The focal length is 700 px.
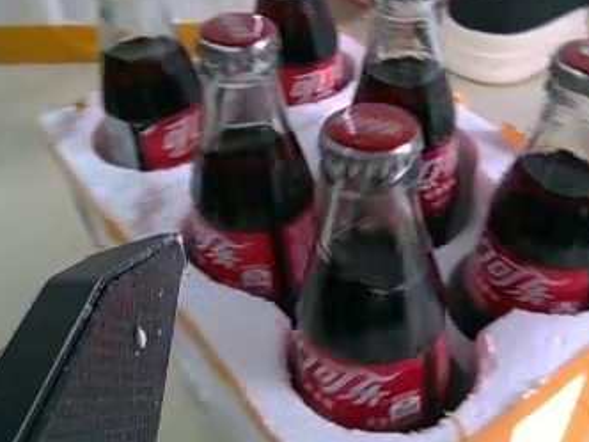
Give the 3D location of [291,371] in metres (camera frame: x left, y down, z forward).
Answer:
(0.000, 0.050, 0.231)

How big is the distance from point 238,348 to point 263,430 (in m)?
0.03

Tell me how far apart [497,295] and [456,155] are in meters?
0.08

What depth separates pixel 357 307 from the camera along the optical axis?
19.9cm

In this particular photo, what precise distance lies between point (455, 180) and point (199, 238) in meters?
0.11

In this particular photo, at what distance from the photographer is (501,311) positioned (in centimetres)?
24.6

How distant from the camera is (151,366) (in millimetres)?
86

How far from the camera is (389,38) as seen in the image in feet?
0.88

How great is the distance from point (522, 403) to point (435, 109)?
12.3 cm

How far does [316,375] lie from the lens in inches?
8.44

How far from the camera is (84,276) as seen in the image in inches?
3.05

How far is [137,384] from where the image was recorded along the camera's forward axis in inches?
3.19

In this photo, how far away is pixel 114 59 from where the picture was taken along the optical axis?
1.002ft

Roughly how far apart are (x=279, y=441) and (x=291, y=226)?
0.266ft

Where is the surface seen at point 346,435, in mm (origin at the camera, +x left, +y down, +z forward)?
(-16, 63, 207)

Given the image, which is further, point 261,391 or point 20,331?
point 261,391

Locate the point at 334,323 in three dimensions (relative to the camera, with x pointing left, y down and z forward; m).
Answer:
(-0.012, 0.030, 0.204)

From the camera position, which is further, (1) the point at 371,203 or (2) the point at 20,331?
(1) the point at 371,203

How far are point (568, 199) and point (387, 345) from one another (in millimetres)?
79

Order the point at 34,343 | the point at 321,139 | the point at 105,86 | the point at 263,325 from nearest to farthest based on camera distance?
1. the point at 34,343
2. the point at 321,139
3. the point at 263,325
4. the point at 105,86

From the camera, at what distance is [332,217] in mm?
195

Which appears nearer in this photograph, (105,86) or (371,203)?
(371,203)

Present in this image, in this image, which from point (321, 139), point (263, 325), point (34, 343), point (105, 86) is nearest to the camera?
point (34, 343)
